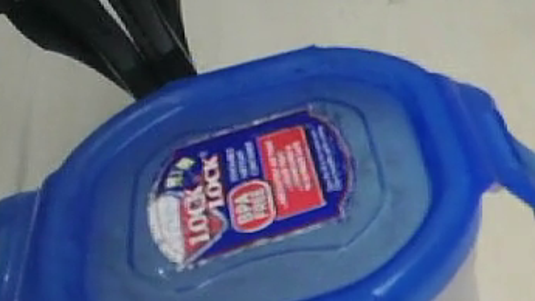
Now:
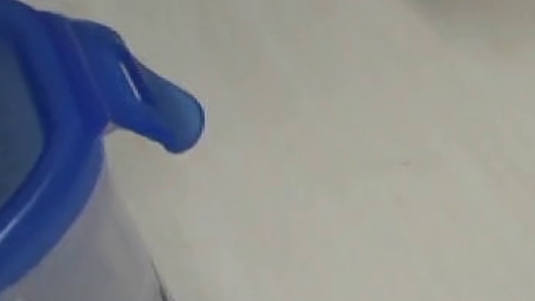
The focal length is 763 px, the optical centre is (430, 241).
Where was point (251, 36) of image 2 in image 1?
out of view
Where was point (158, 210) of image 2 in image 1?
hidden
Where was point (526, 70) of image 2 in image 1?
out of view
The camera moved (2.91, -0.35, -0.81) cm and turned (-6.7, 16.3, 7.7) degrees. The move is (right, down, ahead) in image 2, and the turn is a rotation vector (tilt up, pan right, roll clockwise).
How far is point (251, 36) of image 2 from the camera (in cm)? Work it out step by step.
In image 1: out of view, so can't triangulate
Depth: about 42.8 cm
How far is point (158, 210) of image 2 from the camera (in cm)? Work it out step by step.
In image 1: hidden, so can't triangulate
Depth: about 35.3 cm
